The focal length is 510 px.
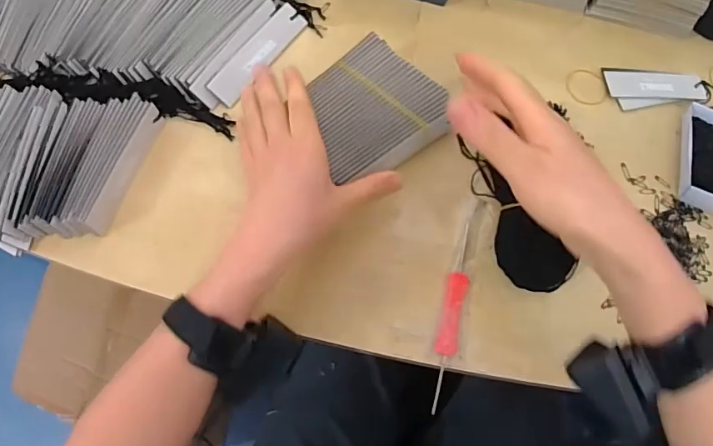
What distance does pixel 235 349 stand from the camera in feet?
1.09

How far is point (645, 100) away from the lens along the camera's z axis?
17.96 inches

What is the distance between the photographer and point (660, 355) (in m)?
0.24

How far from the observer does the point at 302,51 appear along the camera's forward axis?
0.49 meters

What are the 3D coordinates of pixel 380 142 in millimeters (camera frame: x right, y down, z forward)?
(19, -64, 405)

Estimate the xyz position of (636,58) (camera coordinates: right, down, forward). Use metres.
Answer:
(0.304, -0.176, 0.475)

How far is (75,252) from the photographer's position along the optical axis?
1.378 feet

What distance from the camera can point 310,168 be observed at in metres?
0.36

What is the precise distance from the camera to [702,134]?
0.43m

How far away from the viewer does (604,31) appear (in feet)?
1.61

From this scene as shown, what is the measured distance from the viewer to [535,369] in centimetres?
37.5

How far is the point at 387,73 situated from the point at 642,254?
268 mm

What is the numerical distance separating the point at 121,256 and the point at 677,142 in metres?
0.54

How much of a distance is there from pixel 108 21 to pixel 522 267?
0.48 m

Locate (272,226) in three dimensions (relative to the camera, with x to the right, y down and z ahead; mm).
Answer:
(-57, 3, 343)
